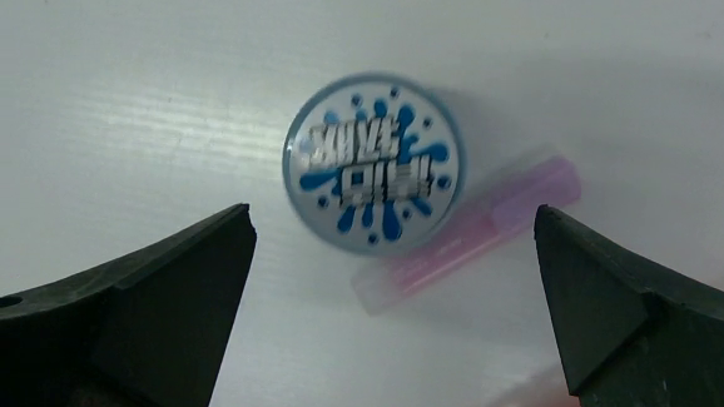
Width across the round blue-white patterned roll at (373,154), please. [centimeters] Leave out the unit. 6.2
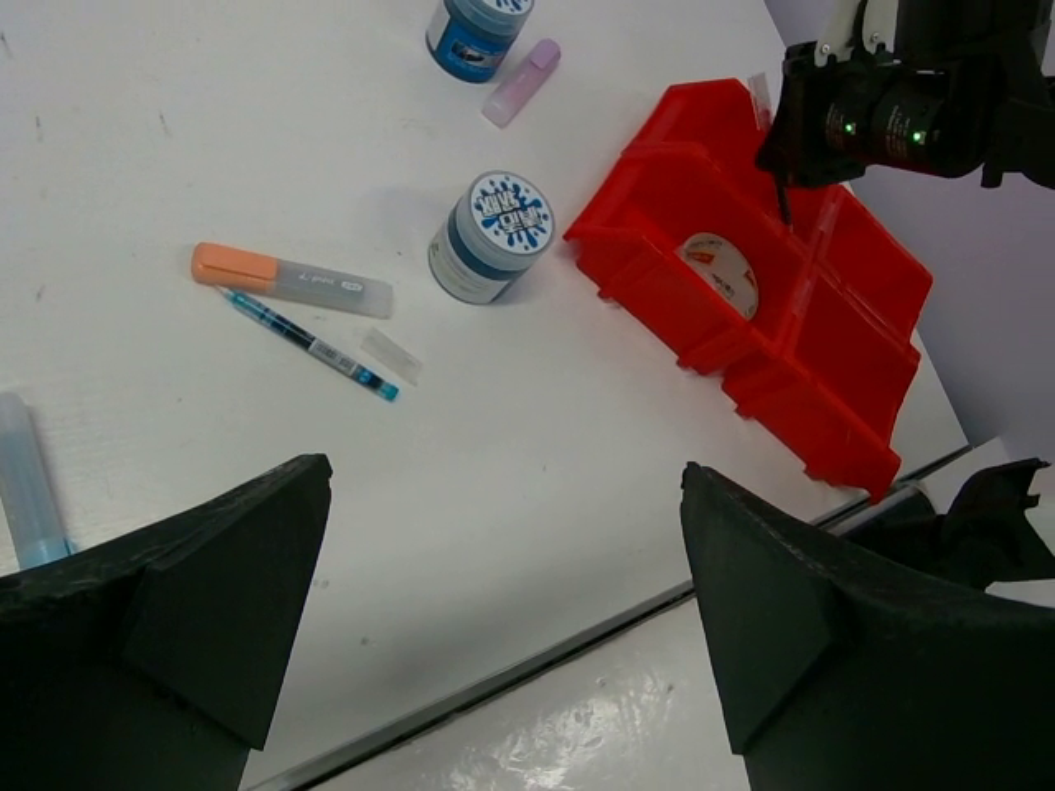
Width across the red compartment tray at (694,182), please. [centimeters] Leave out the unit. 33.0
